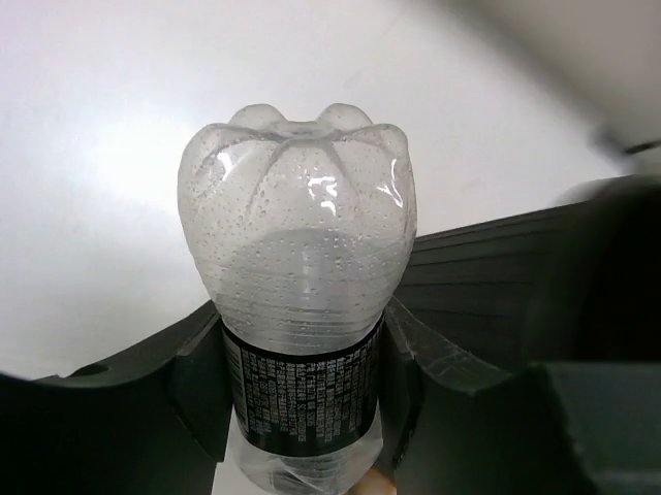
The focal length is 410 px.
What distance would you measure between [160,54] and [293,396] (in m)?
0.356

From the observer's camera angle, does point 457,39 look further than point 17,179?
Yes

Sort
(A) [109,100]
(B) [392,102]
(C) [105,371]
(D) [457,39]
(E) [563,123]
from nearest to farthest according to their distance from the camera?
(C) [105,371] → (A) [109,100] → (B) [392,102] → (D) [457,39] → (E) [563,123]

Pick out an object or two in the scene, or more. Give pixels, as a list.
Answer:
- clear black-labelled bottle (300, 258)

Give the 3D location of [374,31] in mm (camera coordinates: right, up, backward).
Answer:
(62, 262, -480)

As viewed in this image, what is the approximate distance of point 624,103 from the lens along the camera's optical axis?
0.645 m

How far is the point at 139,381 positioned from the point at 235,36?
405mm

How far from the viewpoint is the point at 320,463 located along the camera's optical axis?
0.383 feet

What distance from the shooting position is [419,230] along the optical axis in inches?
19.45

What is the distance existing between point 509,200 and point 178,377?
0.597 metres

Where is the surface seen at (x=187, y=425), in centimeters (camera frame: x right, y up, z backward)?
(-2.7, -3.5, -8.0)

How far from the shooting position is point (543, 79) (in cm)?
62.9

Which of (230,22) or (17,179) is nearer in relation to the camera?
(17,179)

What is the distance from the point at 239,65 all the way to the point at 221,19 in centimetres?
4.5

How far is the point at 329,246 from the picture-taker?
0.318 ft

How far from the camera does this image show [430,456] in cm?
6.7

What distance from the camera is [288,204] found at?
3.61 inches

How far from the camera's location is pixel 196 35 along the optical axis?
0.373 m
